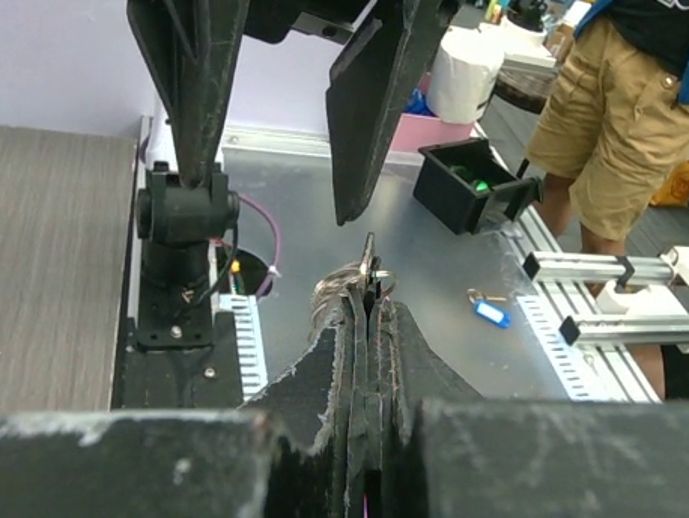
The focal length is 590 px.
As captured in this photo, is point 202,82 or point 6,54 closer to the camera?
point 202,82

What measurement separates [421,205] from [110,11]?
47.3 centimetres

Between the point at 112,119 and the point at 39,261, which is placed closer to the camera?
the point at 39,261

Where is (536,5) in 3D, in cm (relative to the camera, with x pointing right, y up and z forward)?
(43.9, 58.1, 130.1)

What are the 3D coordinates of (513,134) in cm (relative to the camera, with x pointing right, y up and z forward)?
(82.7, 60.6, 281.6)

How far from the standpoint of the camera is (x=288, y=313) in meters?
0.642

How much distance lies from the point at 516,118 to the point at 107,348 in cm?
278.7

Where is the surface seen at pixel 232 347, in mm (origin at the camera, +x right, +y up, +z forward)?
(-109, -86, 590)

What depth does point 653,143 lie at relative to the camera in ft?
3.988

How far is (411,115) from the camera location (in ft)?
2.942

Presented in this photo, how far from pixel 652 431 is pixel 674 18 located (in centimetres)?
132.7

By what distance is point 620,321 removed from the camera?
73.0cm

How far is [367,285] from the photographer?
5.78 inches

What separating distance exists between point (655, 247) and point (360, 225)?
84.58 inches

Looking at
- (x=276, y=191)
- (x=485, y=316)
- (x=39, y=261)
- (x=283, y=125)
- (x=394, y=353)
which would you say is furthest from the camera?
(x=283, y=125)

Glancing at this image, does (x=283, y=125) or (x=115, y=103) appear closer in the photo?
(x=115, y=103)

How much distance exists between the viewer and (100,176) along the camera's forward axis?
0.729 m

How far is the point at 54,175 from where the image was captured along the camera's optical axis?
0.711m

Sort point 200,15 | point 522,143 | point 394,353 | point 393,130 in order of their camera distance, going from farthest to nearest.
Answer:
point 522,143, point 393,130, point 200,15, point 394,353

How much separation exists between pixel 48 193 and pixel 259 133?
0.298 meters

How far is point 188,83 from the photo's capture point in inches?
7.34

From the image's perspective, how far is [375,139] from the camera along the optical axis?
0.663 feet

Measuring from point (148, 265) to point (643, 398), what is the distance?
1.881 ft
